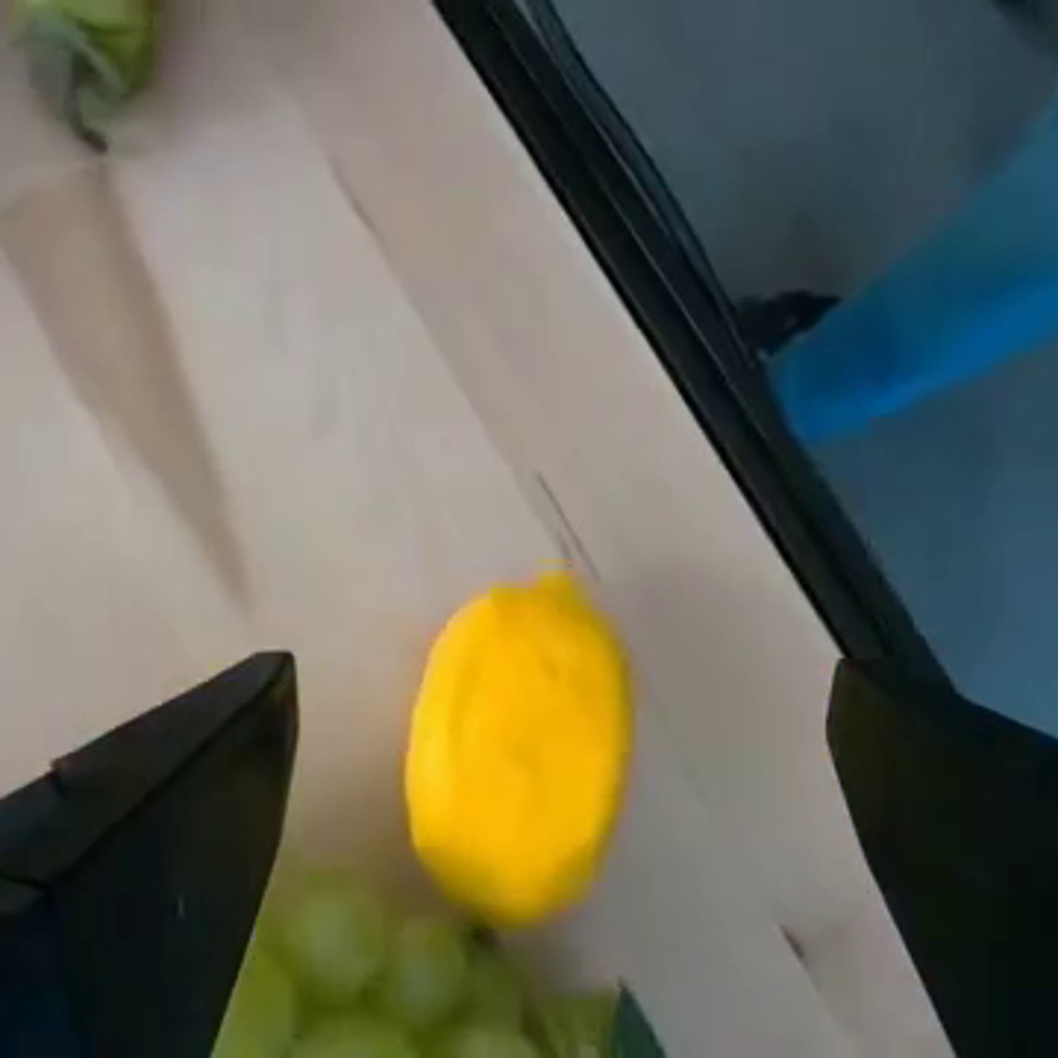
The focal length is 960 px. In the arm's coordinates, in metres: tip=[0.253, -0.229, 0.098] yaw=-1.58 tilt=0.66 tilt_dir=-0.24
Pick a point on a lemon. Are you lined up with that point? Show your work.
Lemon: pixel (521, 747)
Spot straight below the gripper: (484, 748)
Error right in the image: about 0.007 m
Error up in the image: about 0.000 m
Image right, in the arm's axes = (cos(yaw), sin(yaw)) = (cos(-1.58), sin(-1.58)) = (-0.009, -1.000)
Image up, in the arm's axes = (-sin(yaw), cos(yaw)) = (1.000, -0.009)
Move = error right * image right + error up * image up = 0.007 * (-0.009, -1.000) + 0.000 * (1.000, -0.009) = (0.000, -0.007) m
Goal = tip + move = (0.253, -0.229) + (0.000, -0.007) = (0.253, -0.236) m
Length of the move = sqrt(0.000^2 + (-0.007)^2) = 0.007 m
Lined up (within 0.02 m)? 0.007 < 0.02, so yes
